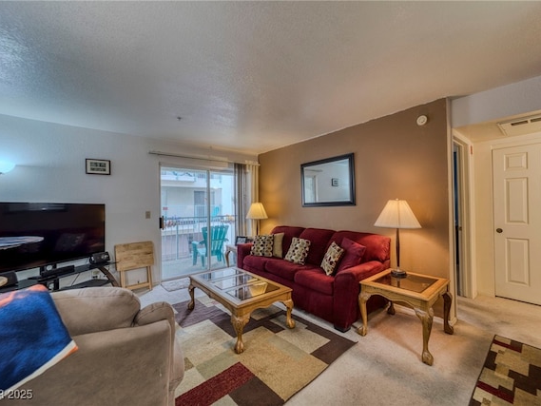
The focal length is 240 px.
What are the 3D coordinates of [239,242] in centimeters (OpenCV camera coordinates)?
(-56, 74, 443)

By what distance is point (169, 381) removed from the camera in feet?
3.82

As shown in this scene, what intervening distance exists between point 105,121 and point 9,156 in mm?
1073

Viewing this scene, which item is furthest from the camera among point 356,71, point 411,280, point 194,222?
point 194,222

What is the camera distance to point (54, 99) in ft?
8.23

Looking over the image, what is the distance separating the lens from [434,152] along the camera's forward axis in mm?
2417

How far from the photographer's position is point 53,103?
102 inches

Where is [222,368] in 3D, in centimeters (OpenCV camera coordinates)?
(-35, 125, 182)

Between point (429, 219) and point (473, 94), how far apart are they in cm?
130

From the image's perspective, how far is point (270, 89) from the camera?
88.1 inches

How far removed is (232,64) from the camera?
72.6 inches

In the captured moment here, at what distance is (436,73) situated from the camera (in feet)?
6.28

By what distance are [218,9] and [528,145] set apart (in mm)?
3577

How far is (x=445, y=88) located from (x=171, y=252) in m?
4.49

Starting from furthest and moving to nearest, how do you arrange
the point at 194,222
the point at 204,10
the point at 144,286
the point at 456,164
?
the point at 194,222, the point at 144,286, the point at 456,164, the point at 204,10

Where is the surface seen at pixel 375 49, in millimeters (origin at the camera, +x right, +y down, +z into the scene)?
(737, -1070, 1625)

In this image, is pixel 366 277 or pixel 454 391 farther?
pixel 366 277

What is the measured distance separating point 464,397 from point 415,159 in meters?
2.10

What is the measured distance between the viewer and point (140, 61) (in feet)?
6.01

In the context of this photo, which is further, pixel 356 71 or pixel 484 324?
pixel 484 324

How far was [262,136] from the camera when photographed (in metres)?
3.78

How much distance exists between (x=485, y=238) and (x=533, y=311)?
34.9 inches

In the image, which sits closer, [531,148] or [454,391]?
[454,391]
